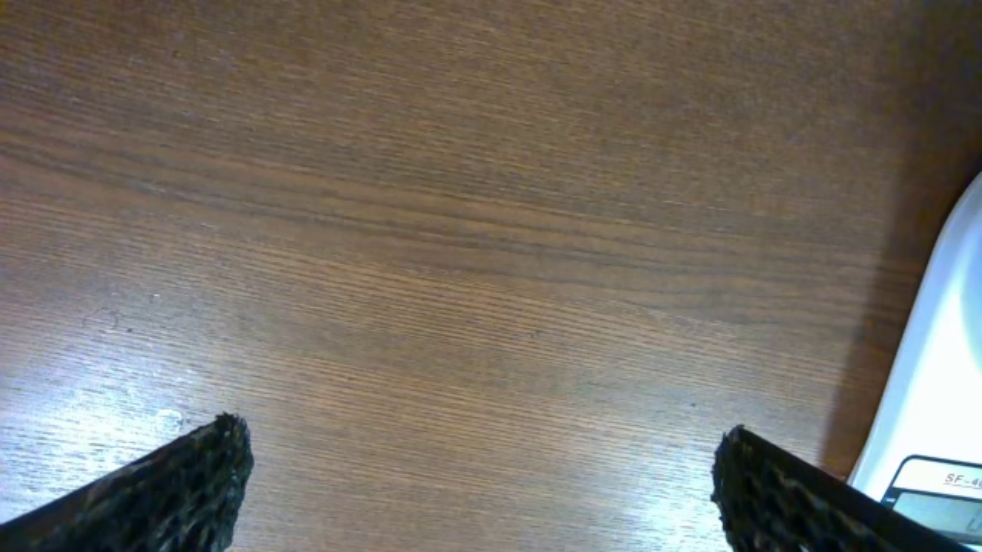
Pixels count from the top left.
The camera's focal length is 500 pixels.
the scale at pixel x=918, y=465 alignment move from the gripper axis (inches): right by 7.2; down by 3.7
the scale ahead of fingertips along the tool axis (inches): 3.3
